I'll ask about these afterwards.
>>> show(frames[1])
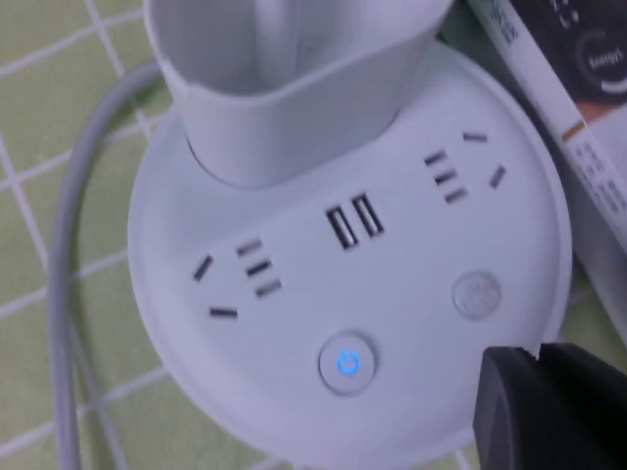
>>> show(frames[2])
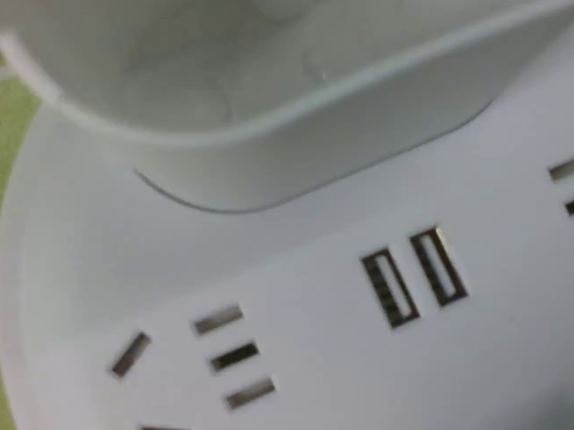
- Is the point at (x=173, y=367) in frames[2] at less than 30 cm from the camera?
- Yes.
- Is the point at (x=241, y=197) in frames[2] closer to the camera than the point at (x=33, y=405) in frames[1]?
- Yes.
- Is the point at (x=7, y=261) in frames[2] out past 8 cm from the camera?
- Yes.
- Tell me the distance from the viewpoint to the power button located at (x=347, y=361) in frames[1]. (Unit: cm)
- 15.9 cm.
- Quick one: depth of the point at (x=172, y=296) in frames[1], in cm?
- 16.2 cm.
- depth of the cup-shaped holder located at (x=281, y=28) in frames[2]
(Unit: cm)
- 13.2 cm.
